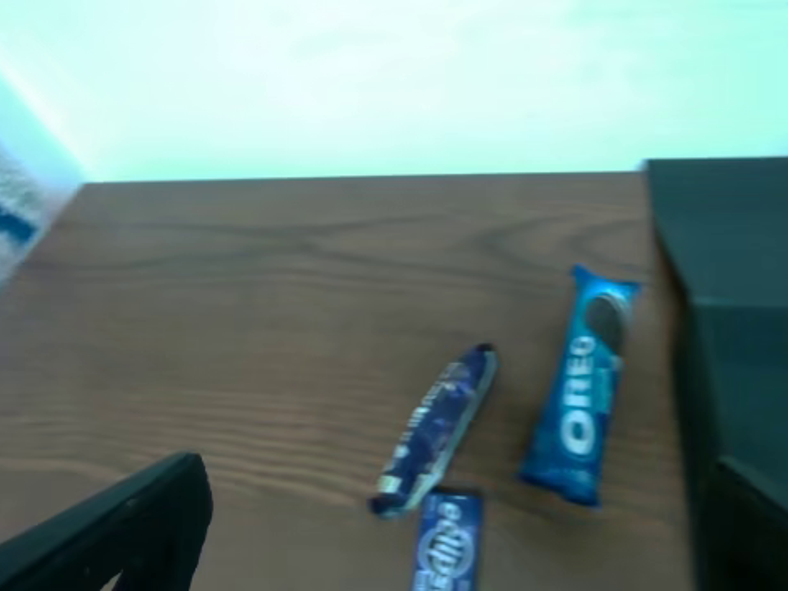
- left or right the Oreo packet @ (563, 458): right
- the Oreo packet @ (563, 458) distance from viewpoint (mm): 341
